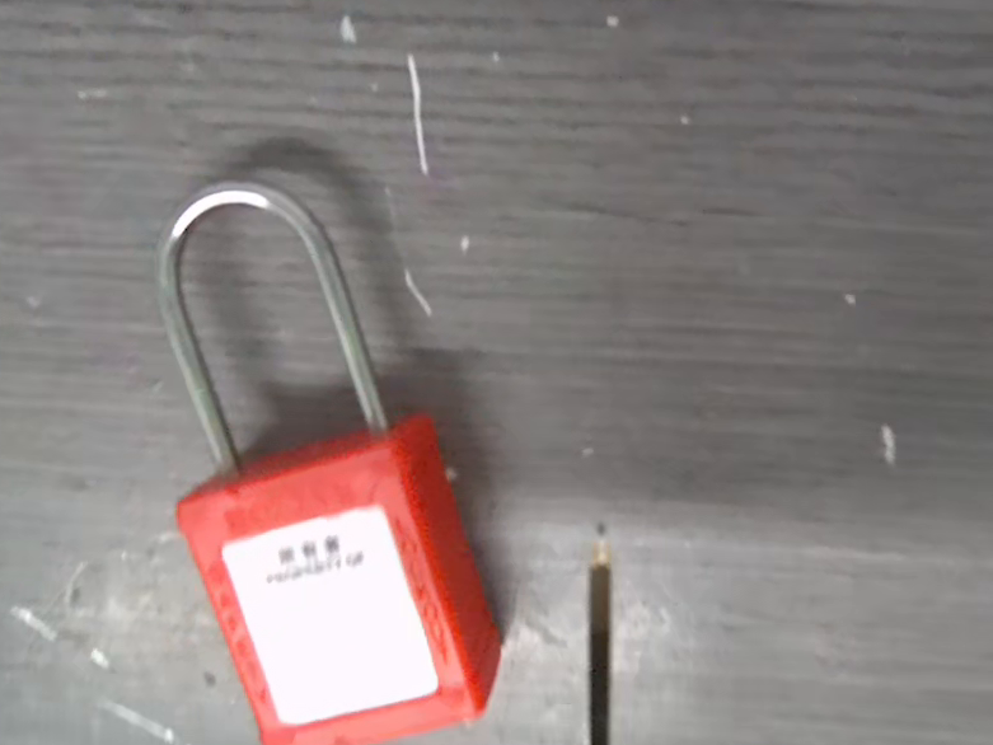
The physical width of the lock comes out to 4.0 cm.
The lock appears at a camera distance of 13.2 cm.
